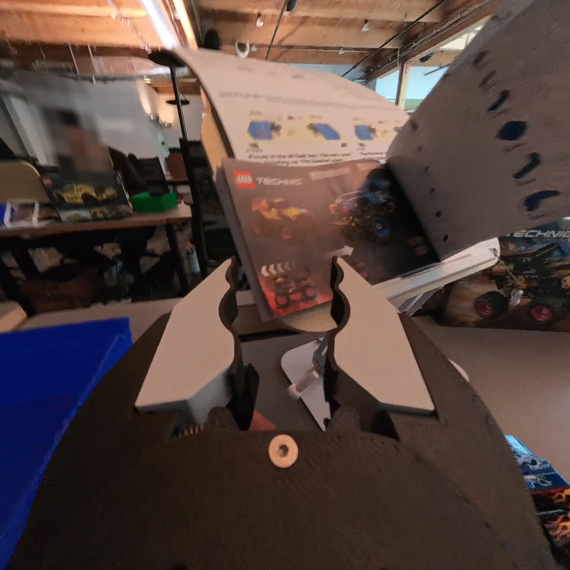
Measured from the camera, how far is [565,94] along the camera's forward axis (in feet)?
0.377

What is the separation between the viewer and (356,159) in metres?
0.241

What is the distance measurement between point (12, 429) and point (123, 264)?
215.4 cm

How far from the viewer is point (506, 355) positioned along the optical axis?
36.7cm

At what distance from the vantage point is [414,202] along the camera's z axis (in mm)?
234

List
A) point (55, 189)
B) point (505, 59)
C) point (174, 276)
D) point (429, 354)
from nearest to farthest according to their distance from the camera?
point (429, 354) → point (505, 59) → point (55, 189) → point (174, 276)

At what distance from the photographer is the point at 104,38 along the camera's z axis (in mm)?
4450

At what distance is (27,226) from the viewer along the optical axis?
1367 mm

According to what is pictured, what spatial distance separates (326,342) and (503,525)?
255 mm

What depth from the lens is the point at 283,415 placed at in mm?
288

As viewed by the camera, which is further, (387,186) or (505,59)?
(387,186)

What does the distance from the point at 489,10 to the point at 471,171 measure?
6.010 m

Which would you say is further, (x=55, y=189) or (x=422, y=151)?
(x=55, y=189)

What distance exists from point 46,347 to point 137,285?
6.310ft

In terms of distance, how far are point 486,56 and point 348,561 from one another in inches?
9.27

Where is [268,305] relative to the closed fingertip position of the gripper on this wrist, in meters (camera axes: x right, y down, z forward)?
(-0.012, 0.029, 0.013)

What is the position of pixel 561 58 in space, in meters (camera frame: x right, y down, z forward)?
(0.128, -0.105, 0.111)

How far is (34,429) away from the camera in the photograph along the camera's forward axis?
27.4 centimetres

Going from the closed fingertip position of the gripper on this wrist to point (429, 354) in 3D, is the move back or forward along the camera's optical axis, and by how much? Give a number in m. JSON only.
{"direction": "back", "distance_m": 0.077}

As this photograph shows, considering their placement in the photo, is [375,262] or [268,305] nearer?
[268,305]

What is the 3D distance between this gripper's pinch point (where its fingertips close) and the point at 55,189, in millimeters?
1827

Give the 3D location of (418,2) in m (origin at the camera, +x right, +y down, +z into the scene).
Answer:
(2.263, -4.785, 4.055)

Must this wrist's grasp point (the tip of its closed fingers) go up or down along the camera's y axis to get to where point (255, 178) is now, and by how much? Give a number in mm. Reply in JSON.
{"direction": "up", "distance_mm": 69}

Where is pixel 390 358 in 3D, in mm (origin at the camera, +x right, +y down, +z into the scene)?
(33, 23, 74)

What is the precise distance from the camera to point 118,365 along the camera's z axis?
0.071m

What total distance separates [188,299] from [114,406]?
0.046m

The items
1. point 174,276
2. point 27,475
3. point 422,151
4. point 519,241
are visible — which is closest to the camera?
point 422,151
